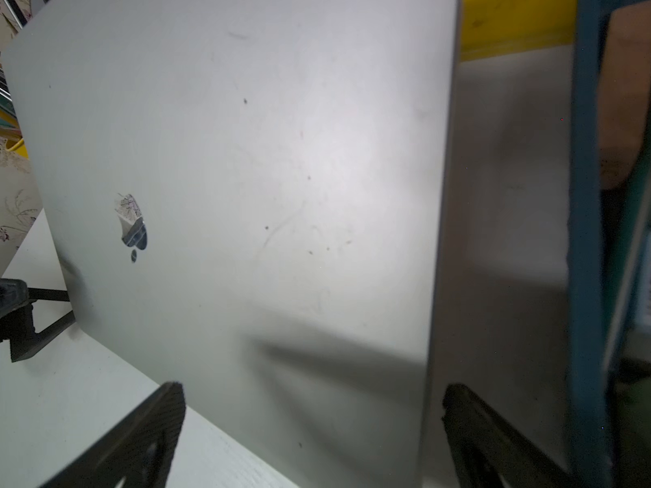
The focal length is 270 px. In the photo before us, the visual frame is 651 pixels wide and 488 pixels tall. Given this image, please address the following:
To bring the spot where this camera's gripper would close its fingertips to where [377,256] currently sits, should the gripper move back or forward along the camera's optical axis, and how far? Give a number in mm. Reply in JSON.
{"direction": "back", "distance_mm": 17}

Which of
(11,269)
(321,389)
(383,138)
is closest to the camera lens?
(383,138)

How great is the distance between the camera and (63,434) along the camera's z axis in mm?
228

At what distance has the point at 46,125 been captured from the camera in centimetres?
17.0

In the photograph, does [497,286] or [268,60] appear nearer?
[268,60]

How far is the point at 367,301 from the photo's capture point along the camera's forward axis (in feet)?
0.27

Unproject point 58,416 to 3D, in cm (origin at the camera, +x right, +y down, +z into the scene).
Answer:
(-25.1, 15.1, 23.9)

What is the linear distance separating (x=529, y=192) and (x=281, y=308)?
0.14 meters

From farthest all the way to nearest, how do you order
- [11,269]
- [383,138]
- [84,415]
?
[11,269], [84,415], [383,138]

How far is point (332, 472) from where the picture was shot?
0.11 meters

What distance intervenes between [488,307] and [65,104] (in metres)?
0.26

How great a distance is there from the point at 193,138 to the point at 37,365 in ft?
1.20

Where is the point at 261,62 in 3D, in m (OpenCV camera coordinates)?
(-0.019, -0.050, 0.079)

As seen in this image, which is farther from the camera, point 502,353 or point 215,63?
point 502,353

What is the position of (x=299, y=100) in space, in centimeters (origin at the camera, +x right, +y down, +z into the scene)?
(-0.8, -3.8, 7.7)

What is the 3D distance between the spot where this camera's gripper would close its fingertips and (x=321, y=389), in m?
0.006

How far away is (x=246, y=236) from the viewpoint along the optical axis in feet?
0.33

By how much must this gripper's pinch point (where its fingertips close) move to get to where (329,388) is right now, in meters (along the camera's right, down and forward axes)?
(0.007, -0.003, 0.001)

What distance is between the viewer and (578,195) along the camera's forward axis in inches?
3.55

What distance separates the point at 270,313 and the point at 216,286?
31mm

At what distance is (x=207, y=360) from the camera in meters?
0.14

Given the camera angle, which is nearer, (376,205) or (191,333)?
(376,205)

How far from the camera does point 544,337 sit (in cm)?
12.9

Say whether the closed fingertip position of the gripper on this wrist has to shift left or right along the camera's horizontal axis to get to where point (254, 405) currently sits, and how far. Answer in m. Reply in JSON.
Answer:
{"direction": "left", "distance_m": 0.026}

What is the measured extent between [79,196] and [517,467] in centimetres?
24.4

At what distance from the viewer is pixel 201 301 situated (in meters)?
0.13

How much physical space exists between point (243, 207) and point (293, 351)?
0.05m
